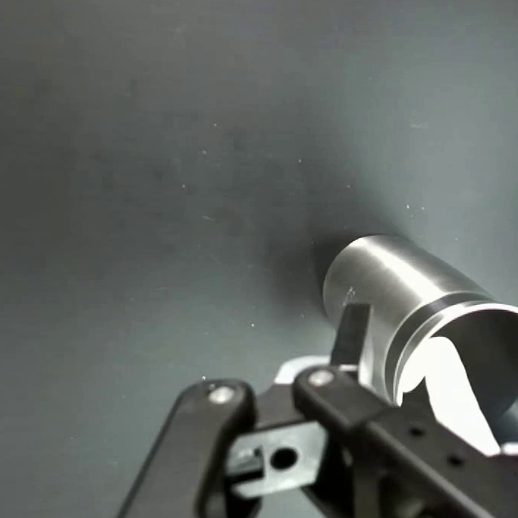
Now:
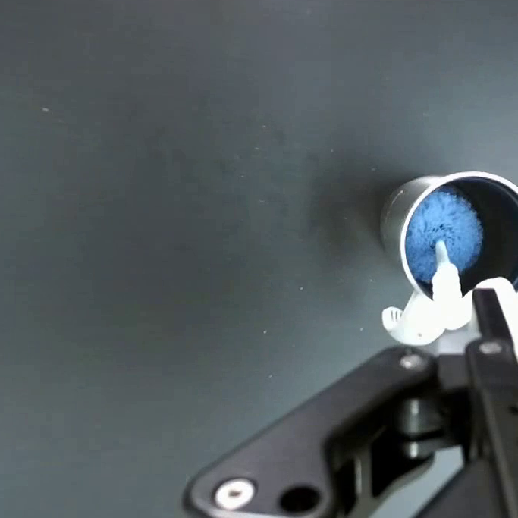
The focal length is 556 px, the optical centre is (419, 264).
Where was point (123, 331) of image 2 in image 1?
[8, 379]
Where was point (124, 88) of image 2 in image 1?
[18, 57]
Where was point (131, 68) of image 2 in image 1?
[30, 31]
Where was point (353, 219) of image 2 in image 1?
[321, 244]
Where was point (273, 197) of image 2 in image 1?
[222, 213]
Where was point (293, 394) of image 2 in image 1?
hidden
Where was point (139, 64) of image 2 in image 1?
[43, 27]
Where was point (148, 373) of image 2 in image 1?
[43, 432]
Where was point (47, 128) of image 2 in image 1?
out of view
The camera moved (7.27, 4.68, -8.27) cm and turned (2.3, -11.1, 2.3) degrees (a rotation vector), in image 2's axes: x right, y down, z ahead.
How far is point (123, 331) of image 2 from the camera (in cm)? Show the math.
Match in image 1: (8, 379)
Lens distortion: small
With the camera's turn undone = (8, 379) rotated by (-2.3, 11.1, -2.3) degrees = (157, 401)
Shift in y = 401 − 331 = 70 px
Pixels from centre = 401 − 264 = 137 px
Depth = (focal length × move down − pixels from centre × move ahead) / shift = (556 × 4.68 − 137 × (-8.27)) / 70 = (2602.08 − (-1132.99)) / 70 = 3735.07 / 70 = 53.4 cm
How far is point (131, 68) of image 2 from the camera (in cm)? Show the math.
Match in image 1: (30, 31)
Lens distortion: small
With the camera's turn undone = (30, 31) rotated by (-2.3, 11.1, -2.3) degrees = (170, 91)
Shift in x = 170 − 131 = 39 px
Pixels from centre = 170 − 419 = -249 px
Depth = (focal length × move right − pixels from centre × move ahead) / shift = (556 × 7.27 − (-249) × (-8.27)) / 39 = (4042.12 − 2059.23) / 39 = 1982.89 / 39 = 50.8 cm
